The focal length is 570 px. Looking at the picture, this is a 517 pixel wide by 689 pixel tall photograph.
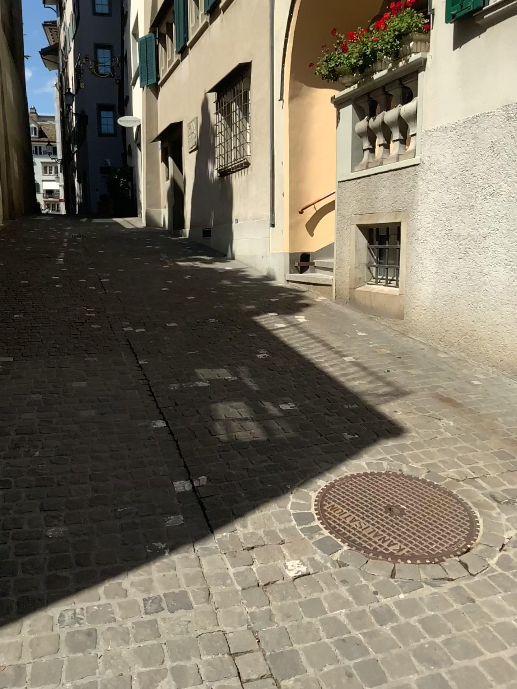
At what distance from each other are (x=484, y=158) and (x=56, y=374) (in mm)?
3620

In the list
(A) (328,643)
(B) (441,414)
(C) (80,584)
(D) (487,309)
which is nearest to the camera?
(A) (328,643)

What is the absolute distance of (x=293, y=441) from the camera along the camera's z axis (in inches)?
131

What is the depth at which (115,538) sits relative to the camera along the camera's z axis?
2.38 metres

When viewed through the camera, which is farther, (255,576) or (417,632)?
(255,576)

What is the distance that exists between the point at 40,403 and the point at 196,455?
1239 mm

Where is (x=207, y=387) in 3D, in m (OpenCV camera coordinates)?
(-0.38, 0.33, 4.15)

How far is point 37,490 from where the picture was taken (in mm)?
2699

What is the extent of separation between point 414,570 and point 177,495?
1.13 meters

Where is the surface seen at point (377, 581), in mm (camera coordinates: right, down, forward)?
(445, 906, 2180)

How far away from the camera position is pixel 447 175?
191 inches

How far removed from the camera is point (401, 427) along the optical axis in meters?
3.52

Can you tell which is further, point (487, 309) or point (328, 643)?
point (487, 309)

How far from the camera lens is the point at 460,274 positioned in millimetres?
4742

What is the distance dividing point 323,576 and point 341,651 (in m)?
0.37

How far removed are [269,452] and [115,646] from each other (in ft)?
4.94

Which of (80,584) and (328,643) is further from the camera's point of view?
(80,584)

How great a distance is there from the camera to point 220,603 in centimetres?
205

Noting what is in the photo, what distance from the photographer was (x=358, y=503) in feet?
8.83

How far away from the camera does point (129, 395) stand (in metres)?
3.97

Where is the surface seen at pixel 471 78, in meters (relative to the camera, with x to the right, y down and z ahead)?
(1.69, -2.11, 4.59)

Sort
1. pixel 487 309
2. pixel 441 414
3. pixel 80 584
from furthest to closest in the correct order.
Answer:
1. pixel 487 309
2. pixel 441 414
3. pixel 80 584

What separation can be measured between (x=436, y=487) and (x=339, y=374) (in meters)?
1.70
